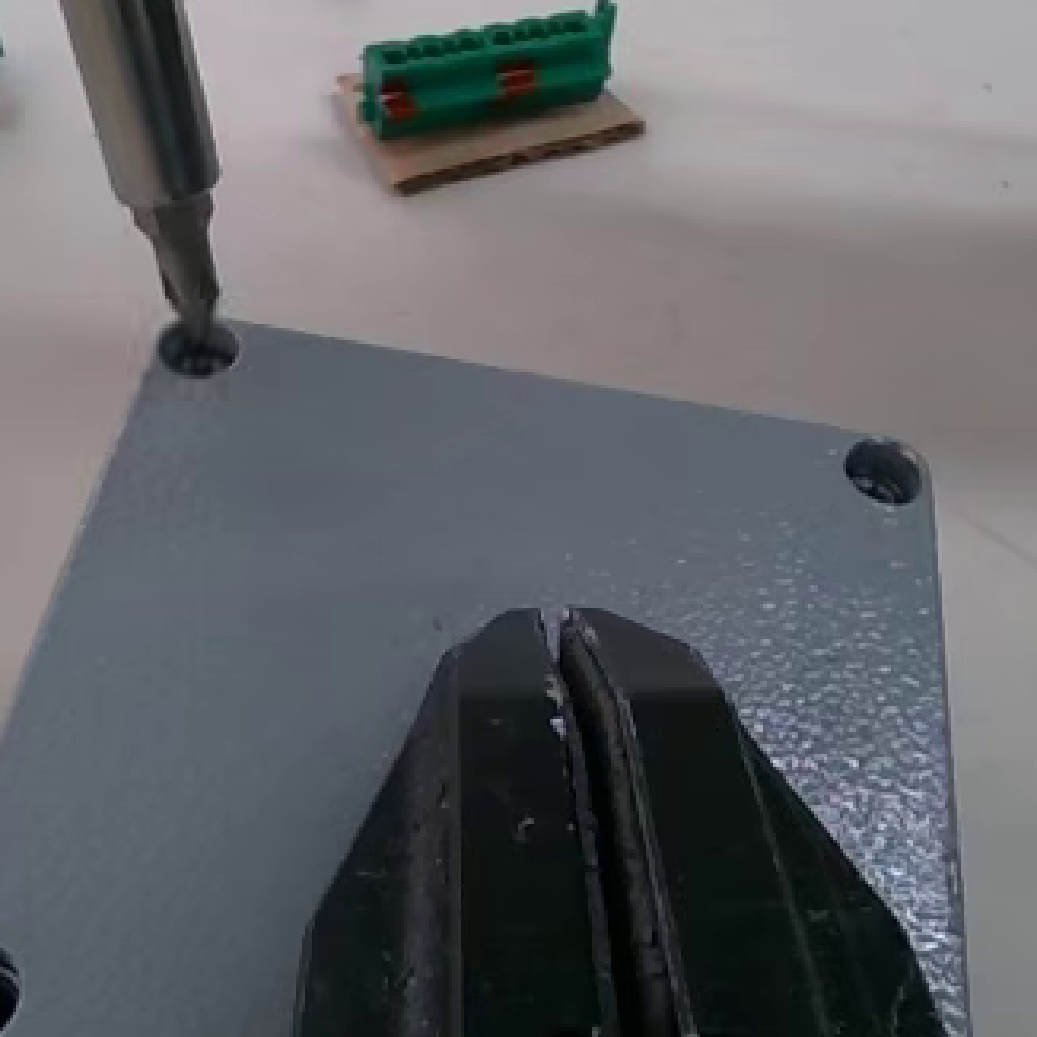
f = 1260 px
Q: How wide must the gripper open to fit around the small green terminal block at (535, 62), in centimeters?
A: 1.5 centimeters.
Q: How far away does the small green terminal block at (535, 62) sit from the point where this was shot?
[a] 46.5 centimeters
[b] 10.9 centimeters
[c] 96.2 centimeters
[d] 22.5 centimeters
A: d
